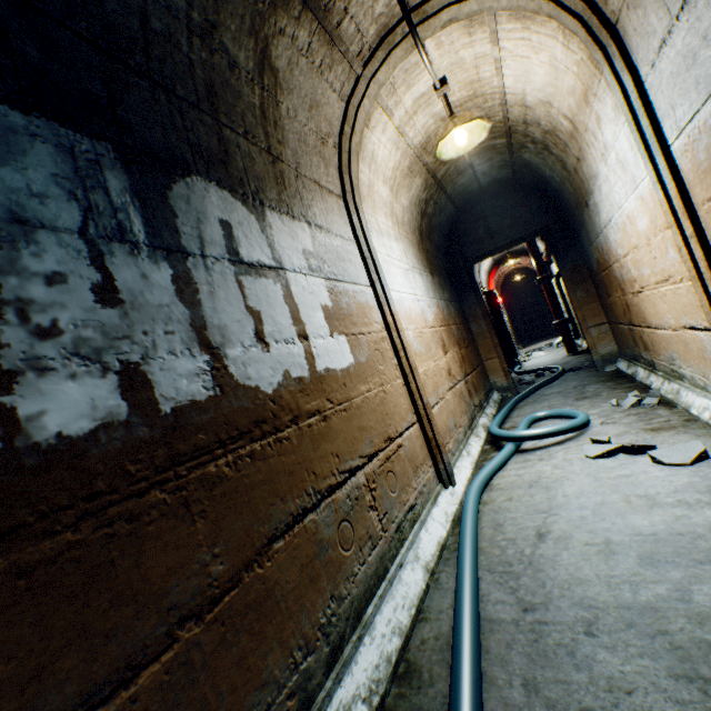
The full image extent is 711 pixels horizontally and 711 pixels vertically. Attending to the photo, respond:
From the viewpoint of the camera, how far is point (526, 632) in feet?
4.06

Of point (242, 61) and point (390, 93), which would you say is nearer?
point (242, 61)

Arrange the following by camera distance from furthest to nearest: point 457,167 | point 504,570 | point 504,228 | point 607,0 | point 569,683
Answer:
point 504,228 → point 457,167 → point 607,0 → point 504,570 → point 569,683

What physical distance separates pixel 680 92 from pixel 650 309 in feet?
6.17

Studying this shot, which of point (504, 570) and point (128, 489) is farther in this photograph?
point (504, 570)

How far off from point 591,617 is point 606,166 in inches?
116

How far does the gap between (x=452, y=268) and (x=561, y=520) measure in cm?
450

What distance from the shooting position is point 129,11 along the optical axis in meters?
1.22

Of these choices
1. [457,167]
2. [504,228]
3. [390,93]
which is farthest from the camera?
[504,228]

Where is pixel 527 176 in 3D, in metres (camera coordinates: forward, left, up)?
(4.80, -2.32, 2.42)

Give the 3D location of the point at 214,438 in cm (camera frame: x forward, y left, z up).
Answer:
(104, 41, -24)

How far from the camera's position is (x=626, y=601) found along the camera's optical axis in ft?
4.02

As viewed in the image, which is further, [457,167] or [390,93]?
[457,167]

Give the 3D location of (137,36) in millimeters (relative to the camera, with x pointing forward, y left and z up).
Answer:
(1239, 761, 1113)

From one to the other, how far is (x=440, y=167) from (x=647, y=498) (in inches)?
147

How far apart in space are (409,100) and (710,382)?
298cm

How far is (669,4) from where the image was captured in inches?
53.8

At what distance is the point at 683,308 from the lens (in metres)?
2.25

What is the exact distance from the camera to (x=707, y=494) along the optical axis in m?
1.63

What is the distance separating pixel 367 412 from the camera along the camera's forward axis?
6.14 feet

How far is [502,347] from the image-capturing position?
8.52 m

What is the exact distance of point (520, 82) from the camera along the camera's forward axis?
114 inches

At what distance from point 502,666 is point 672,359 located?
280cm
